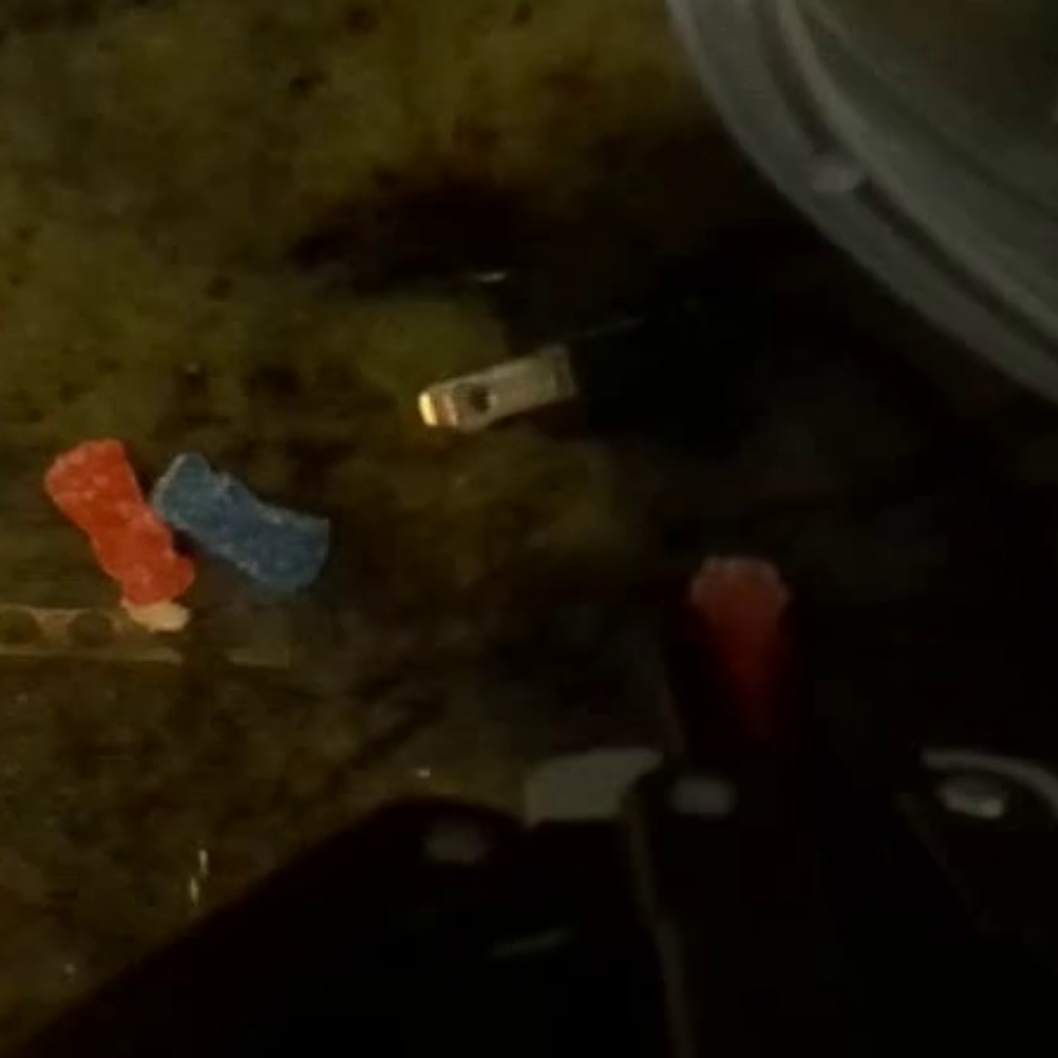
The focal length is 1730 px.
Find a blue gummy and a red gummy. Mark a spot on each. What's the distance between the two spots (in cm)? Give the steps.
Blue gummy: at (246, 532), depth: about 27.5 cm
Red gummy: at (88, 480), depth: about 26.9 cm
Gap across the image: about 2.5 cm
Depth gap = 27.5 - 26.9 = 0.6 cm
Straight-line distance = sqrt(gap across the image^2 + depth gap^2) = sqrt(2.5^2 + 0.6^2) = 2.6 cm
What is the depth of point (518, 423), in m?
0.278
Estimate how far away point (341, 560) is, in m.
0.285
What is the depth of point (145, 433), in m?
0.272
